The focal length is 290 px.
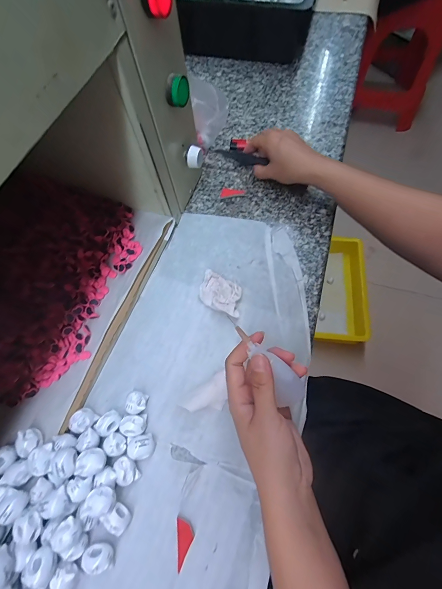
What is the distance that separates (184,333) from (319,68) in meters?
0.587

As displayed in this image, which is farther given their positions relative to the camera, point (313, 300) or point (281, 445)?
point (313, 300)

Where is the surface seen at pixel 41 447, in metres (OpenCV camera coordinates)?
(-0.170, 0.145, 0.271)

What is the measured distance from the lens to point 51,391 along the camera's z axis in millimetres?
310

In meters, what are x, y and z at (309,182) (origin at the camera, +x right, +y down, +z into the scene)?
(0.116, -0.147, 0.376)

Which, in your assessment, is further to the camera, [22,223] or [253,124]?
[253,124]

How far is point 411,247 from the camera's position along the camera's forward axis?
0.352 metres

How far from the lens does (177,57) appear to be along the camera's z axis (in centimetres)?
28.8

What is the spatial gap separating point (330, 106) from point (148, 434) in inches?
23.55

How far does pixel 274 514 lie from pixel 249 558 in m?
0.085

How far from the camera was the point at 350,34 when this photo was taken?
24.41 inches

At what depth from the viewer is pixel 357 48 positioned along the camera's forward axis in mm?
597

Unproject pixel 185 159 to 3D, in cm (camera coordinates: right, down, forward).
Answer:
(-4.7, -17.7, 37.6)

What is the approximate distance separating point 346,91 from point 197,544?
71.0 centimetres

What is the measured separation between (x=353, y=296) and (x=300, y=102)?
0.758 m

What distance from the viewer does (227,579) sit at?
25.0 centimetres

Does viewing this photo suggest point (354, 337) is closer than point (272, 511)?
No

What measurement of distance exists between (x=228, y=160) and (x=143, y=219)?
7.12 inches

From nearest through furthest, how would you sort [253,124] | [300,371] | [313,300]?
[300,371], [313,300], [253,124]

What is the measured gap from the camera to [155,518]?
0.267 metres

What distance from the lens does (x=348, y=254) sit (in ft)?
3.605

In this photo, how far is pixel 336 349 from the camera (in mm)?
1075

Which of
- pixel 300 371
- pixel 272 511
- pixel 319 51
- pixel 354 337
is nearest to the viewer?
pixel 272 511
